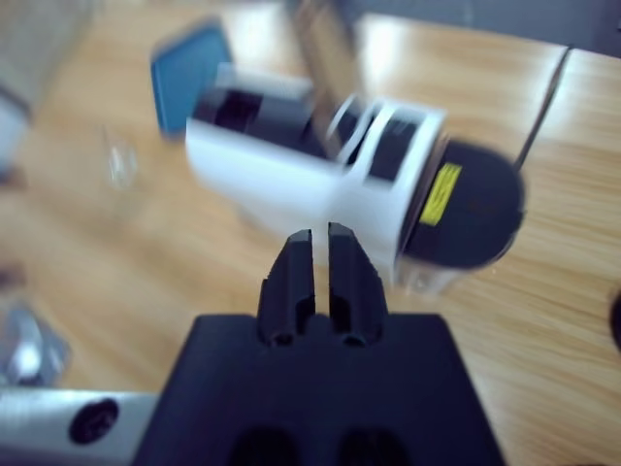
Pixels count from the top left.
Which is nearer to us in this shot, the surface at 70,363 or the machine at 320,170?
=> the machine at 320,170
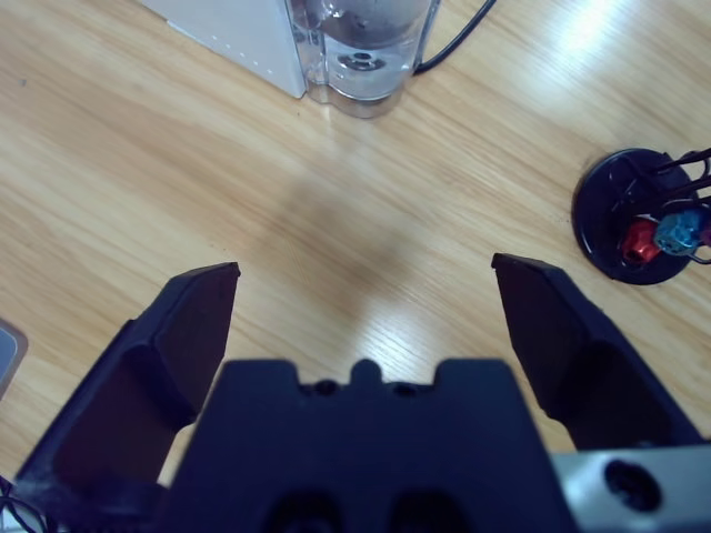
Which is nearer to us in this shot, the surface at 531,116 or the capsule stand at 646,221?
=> the capsule stand at 646,221
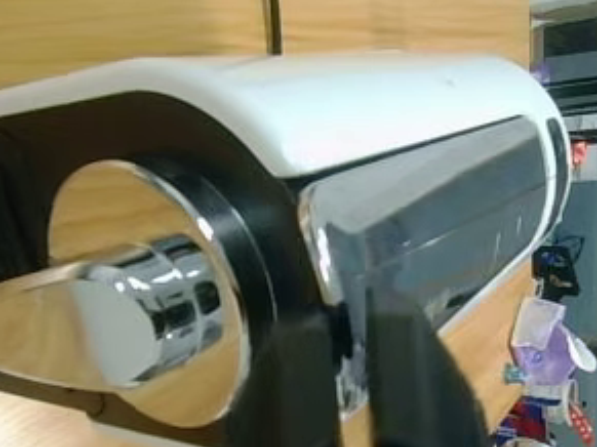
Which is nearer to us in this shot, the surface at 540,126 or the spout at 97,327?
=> the spout at 97,327
